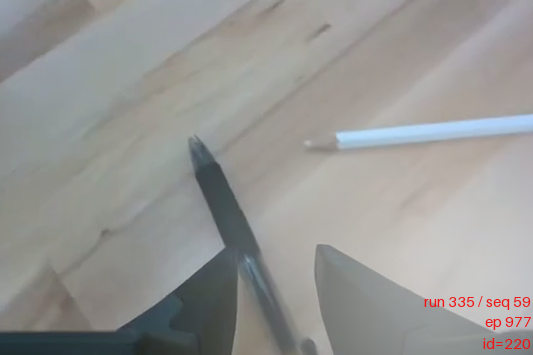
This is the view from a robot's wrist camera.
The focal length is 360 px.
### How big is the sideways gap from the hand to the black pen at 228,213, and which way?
0.015m to the left, more or less.

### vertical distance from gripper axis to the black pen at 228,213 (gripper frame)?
That's 0.005m up, gripper frame.

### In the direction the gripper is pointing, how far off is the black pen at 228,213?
0.026m from the fingertips.

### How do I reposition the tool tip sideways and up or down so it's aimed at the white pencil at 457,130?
Slide 0.078m to the right and 0.033m up.

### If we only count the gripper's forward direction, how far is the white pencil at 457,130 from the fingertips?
0.049m from the fingertips.

